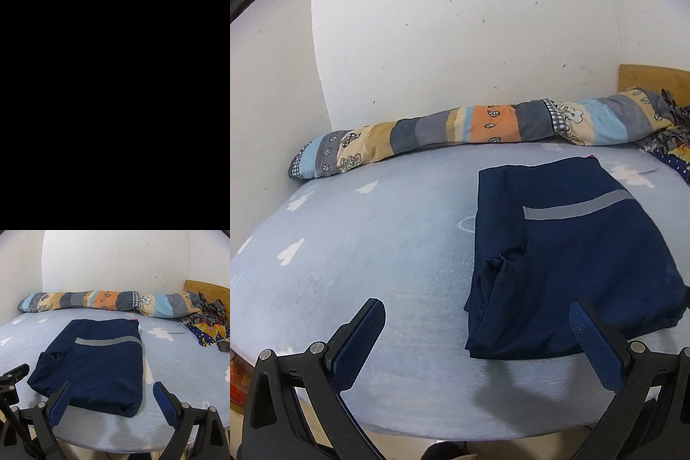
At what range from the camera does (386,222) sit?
0.420 metres

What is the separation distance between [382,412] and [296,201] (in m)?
0.876

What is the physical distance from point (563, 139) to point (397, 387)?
0.882m

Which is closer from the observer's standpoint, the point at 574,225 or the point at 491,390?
the point at 491,390

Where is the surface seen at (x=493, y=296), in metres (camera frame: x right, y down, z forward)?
(0.029, 0.060, 0.189)

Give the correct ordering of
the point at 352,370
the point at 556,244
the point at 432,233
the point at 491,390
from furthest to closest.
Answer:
the point at 432,233, the point at 556,244, the point at 491,390, the point at 352,370

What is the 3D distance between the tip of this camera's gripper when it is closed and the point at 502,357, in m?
0.090

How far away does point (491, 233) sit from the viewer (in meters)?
0.250

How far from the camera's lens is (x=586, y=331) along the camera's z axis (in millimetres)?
80

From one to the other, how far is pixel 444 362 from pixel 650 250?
263 mm

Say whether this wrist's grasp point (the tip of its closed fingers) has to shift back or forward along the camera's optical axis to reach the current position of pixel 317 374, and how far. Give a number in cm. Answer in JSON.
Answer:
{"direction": "back", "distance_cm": 8.1}

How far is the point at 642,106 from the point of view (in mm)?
498

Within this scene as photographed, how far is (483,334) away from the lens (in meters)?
0.174

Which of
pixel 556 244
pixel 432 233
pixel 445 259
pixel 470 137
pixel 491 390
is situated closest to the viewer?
pixel 491 390

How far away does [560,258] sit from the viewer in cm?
23.2

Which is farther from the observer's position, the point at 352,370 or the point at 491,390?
the point at 491,390

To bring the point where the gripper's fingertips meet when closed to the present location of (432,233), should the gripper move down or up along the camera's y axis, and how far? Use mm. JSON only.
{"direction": "up", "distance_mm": 34}

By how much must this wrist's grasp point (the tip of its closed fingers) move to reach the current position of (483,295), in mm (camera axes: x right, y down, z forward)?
(11, 22, 67)

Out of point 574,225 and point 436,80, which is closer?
point 574,225

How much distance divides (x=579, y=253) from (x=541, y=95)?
4.039ft

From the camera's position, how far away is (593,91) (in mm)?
984

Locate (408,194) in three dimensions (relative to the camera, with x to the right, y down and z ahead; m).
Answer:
(-0.124, -0.084, 0.509)

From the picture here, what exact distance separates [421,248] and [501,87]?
116.0 cm

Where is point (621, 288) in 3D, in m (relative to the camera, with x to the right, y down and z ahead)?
(0.160, 0.058, 0.167)

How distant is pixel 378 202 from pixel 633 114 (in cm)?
90.2

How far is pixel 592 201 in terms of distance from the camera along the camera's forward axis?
0.933 ft

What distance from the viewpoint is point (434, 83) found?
1062mm
